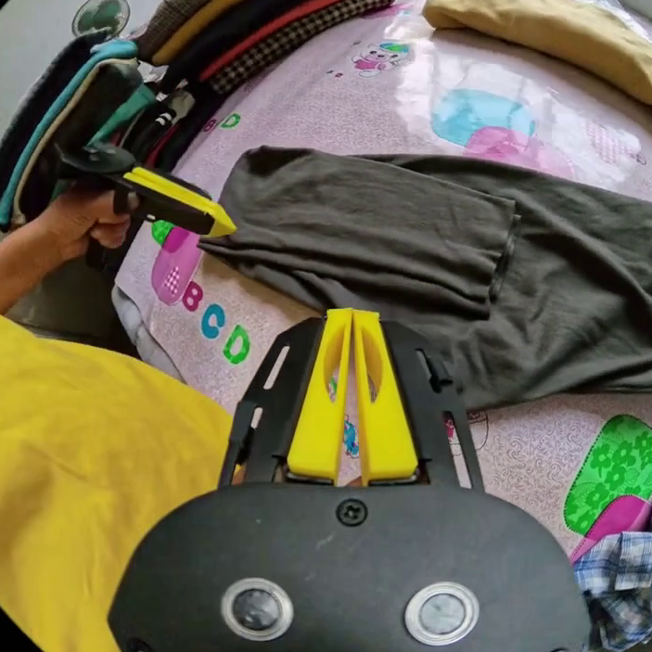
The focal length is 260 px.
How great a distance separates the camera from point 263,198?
342 millimetres

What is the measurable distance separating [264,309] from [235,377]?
3.82 inches

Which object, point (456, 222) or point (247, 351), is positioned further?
point (247, 351)

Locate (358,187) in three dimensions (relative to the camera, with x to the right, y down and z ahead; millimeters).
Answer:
(39, -172, 293)

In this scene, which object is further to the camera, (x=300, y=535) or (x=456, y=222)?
(x=456, y=222)

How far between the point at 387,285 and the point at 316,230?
0.11 meters

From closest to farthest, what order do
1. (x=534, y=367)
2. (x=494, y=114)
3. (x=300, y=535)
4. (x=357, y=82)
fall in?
(x=300, y=535), (x=534, y=367), (x=494, y=114), (x=357, y=82)

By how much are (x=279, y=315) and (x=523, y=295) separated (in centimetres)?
27.9

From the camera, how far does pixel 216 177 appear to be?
17.43 inches

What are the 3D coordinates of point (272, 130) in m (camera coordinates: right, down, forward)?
(-0.111, -0.373, 0.408)

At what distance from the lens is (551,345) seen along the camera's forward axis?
18.7 centimetres

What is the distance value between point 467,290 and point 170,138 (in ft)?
2.62

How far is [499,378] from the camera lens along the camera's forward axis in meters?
0.20

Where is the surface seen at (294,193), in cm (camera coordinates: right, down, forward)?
(-4.5, -17.9, 32.3)

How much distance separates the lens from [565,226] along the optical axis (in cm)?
19.1

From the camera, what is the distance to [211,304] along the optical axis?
37.8cm

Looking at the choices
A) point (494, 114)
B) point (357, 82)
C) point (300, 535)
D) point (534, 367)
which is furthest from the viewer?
point (357, 82)

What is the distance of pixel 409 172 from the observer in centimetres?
27.2

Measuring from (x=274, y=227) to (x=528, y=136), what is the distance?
0.39 meters

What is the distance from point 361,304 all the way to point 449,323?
9.4 centimetres

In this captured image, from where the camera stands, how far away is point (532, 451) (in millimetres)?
194

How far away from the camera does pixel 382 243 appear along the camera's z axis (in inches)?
10.60

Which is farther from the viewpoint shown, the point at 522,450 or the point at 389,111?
the point at 389,111
